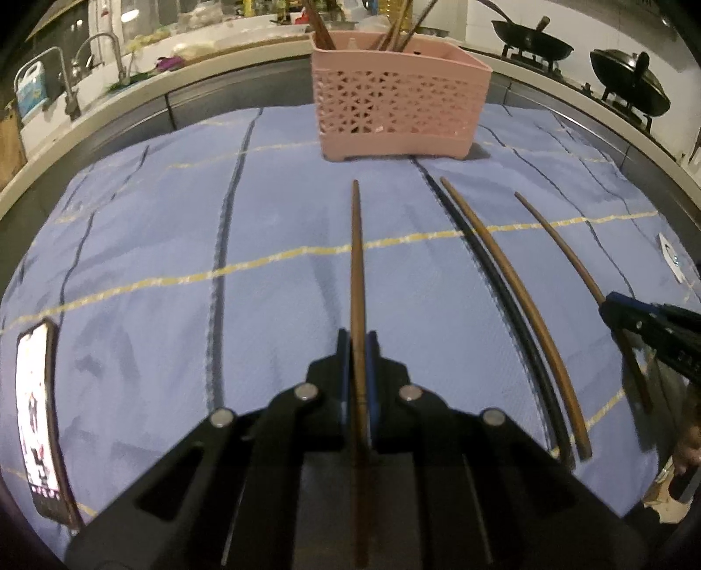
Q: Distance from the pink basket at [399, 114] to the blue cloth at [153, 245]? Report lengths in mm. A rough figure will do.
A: 225
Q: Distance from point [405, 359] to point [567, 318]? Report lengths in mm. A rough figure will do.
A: 121
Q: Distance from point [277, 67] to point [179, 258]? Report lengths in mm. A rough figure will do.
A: 594
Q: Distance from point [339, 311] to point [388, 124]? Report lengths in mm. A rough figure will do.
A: 170
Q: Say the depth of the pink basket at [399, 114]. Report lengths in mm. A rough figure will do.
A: 201
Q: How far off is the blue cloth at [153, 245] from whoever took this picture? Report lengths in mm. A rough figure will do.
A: 158
